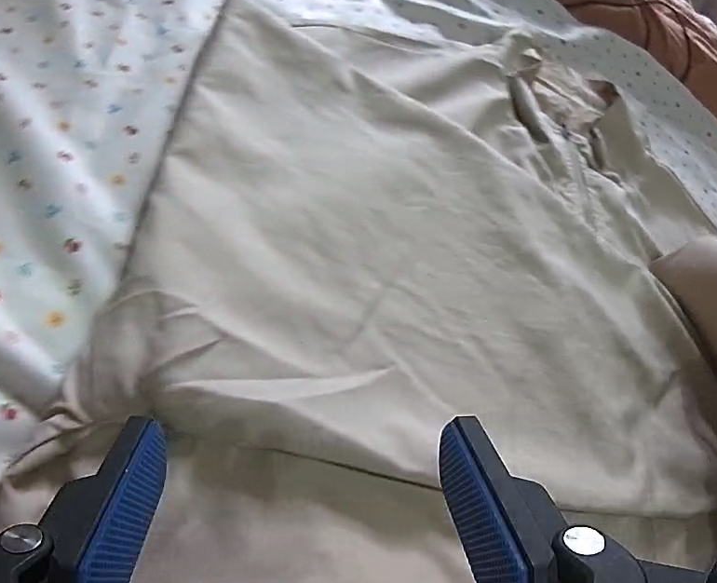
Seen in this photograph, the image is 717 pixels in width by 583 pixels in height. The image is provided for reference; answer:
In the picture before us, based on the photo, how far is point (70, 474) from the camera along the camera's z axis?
186 mm

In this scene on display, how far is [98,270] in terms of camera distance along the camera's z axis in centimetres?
24.1

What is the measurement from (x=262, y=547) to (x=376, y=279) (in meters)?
0.15

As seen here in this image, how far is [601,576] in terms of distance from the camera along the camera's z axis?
2.71 inches

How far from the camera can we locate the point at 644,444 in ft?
1.09

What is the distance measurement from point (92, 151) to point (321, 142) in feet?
0.45

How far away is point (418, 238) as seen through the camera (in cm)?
33.5

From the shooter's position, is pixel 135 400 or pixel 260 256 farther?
pixel 260 256

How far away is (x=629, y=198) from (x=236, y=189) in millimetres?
381

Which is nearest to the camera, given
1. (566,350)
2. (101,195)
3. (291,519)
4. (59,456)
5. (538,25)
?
(59,456)

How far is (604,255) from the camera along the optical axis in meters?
0.42

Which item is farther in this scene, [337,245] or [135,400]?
[337,245]

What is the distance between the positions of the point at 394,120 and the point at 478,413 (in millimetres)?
201

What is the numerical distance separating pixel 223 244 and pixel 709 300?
373 mm

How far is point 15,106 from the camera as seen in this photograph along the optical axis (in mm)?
257

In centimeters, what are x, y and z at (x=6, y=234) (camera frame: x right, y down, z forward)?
(-16.1, -2.6, 22.8)

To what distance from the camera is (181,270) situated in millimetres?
235

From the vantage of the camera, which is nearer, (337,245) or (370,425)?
(370,425)

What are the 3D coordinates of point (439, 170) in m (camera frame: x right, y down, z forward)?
(0.055, -0.079, 0.372)

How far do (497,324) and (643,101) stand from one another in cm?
49.4

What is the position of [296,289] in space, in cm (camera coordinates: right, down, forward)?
(-2.9, -0.1, 27.0)

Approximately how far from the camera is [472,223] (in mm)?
363

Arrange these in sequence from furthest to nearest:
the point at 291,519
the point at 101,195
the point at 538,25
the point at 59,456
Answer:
1. the point at 538,25
2. the point at 101,195
3. the point at 291,519
4. the point at 59,456
